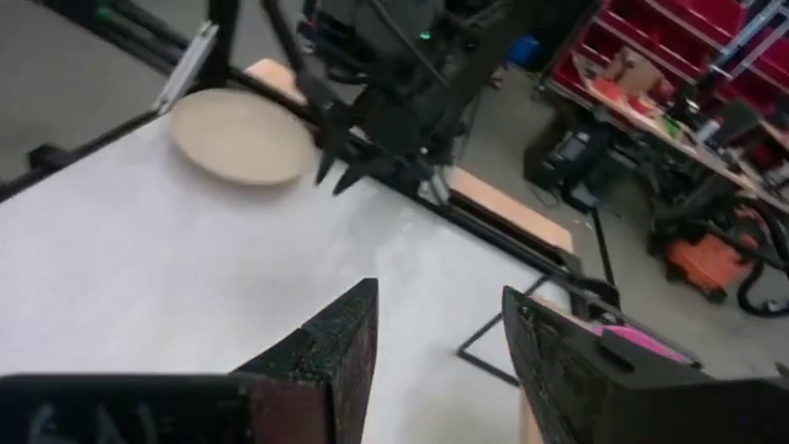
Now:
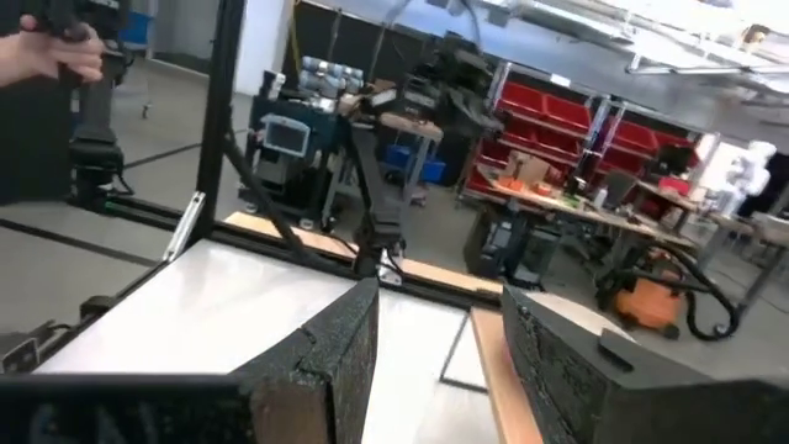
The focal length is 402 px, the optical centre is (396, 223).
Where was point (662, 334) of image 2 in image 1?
[705, 296]
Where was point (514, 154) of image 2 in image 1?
[625, 52]
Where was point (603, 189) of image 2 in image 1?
[715, 121]
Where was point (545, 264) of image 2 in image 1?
[609, 189]
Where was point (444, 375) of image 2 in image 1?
[466, 348]
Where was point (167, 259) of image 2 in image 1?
[157, 109]
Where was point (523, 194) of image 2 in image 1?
[617, 104]
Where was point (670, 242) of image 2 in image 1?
[765, 203]
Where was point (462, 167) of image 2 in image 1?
[555, 52]
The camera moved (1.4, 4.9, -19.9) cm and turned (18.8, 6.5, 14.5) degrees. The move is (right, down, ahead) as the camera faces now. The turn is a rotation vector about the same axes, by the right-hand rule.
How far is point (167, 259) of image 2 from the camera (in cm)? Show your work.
Match in image 1: (157, 109)
Lens distortion: small
Corrected for the turn = (157, 109) rotated by (-18.8, -6.5, -14.5) degrees = (89, 312)
Parallax in x = 89 − 167 = -78 px
Pixels from centre = 89 − 396 = -307 px
Depth = (focal length × move right − pixels from centre × move ahead) / parallax = (402 × 1.4 − (-307) × (-19.9)) / (-78) = (562.8 − 6109.3) / (-78) = -5546.5 / (-78) = 71.1 cm
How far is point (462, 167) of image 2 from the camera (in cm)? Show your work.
Match in image 1: (555, 52)
Lens distortion: small
Corrected for the turn = (555, 52) rotated by (-18.8, -6.5, -14.5) degrees = (467, 171)
Parallax in x = 467 − 462 = 5 px, too small to triangulate
Depth by eye ≈ 395.8 cm
